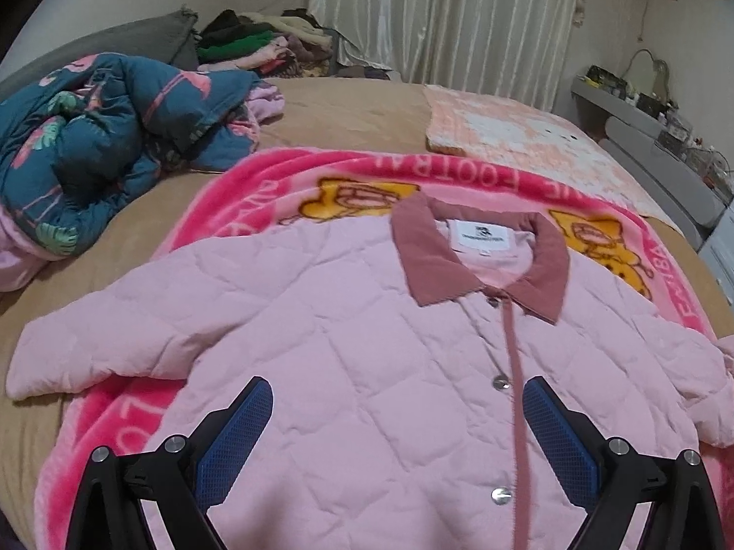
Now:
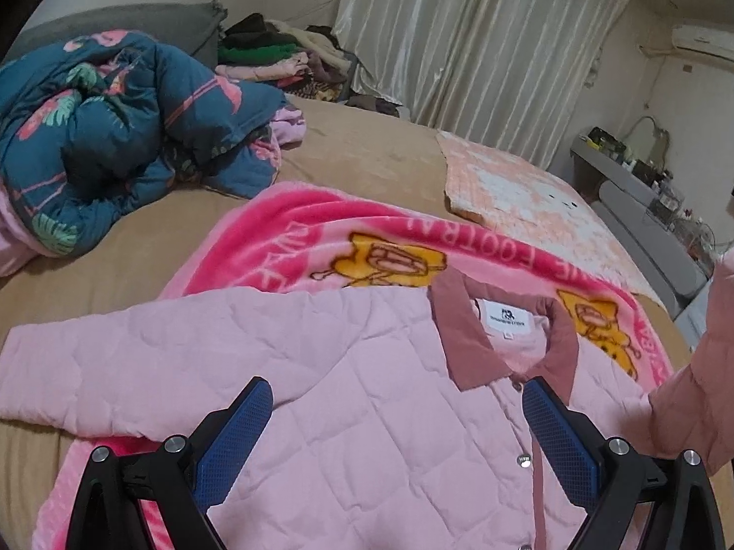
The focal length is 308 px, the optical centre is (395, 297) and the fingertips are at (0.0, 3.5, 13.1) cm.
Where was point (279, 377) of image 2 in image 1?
[230, 307]
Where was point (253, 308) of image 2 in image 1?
[212, 252]
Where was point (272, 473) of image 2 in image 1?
[216, 395]
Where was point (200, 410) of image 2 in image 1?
[158, 341]
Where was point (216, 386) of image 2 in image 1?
[174, 320]
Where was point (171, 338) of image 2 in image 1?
[143, 292]
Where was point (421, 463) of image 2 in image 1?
[371, 385]
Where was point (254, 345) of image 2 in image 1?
[211, 283]
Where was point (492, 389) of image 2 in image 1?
[460, 304]
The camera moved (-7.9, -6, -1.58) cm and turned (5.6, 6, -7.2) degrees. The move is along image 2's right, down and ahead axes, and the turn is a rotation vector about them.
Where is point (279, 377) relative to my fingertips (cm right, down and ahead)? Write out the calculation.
Match in image 1: (230, 307)
Lens distortion: too large to triangulate
Depth by eye: about 25.8 cm
Right of the camera: about -10.5 cm
Down from the camera: about 7.2 cm
From the fingertips = (right, down, depth) - fingertips = (-10.5, 7.2, 25.8) - (0.0, 3.5, 13.1) = (-10.5, 3.7, 12.7) cm
Between the fingers? no
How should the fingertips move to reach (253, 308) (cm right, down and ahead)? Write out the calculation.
Match in image 1: (212, 252)
Lens distortion: too large to triangulate
Depth by eye: about 29.7 cm
Right of the camera: about -14.8 cm
Down from the camera: about 1.2 cm
From the fingertips = (right, down, depth) - fingertips = (-14.8, 1.2, 29.7) - (0.0, 3.5, 13.1) = (-14.8, -2.3, 16.6) cm
Between the fingers? no
